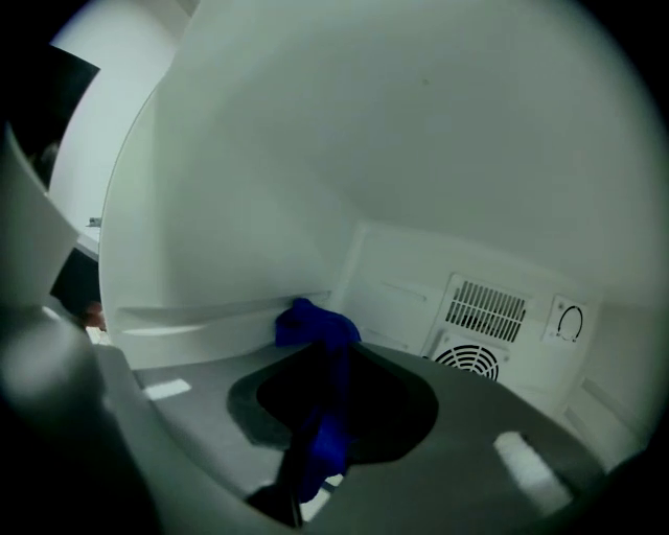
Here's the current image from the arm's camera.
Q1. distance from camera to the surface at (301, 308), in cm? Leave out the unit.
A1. 12.3

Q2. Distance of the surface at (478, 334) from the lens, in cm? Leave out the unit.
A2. 12.4

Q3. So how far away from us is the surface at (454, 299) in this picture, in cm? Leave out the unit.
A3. 14.2

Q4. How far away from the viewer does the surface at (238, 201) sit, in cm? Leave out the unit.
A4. 7.2

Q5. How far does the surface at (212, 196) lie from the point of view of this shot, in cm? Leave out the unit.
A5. 6.0

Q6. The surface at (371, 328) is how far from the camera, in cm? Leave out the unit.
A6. 17.9

